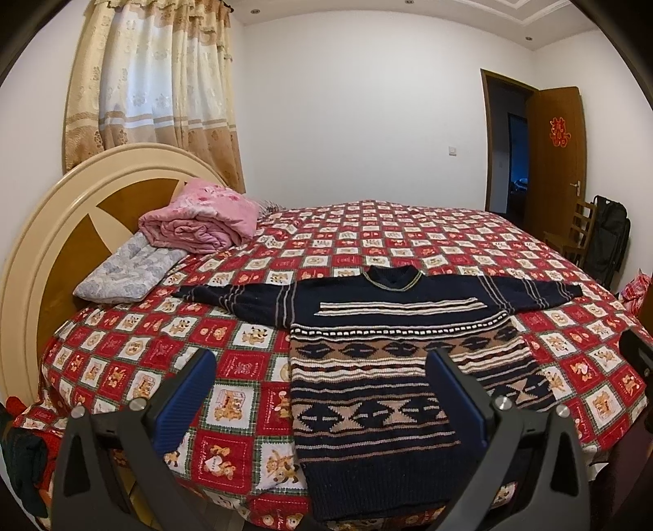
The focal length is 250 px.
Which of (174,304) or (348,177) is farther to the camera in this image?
(348,177)

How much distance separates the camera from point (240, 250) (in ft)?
3.126

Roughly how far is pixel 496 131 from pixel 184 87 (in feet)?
14.218

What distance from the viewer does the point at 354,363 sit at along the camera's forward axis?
1.275 ft

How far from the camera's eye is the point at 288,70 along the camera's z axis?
171.2cm

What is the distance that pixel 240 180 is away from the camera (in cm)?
183.2

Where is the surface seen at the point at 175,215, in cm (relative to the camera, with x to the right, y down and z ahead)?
(-58.8, -26.2, 87.5)

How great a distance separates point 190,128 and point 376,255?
4.536 feet

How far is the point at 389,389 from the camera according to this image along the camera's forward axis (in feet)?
1.083

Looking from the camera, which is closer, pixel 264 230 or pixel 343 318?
pixel 343 318

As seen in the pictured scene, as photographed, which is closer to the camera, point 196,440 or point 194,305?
point 196,440

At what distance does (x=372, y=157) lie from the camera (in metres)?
2.090

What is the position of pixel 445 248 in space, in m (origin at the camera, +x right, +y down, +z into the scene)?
(0.463, -0.112, 0.828)

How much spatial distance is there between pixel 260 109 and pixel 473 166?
218.9 centimetres

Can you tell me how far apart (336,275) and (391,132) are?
6.443 ft

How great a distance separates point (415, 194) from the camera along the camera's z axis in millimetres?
2226

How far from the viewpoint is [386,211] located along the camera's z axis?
141.0 centimetres
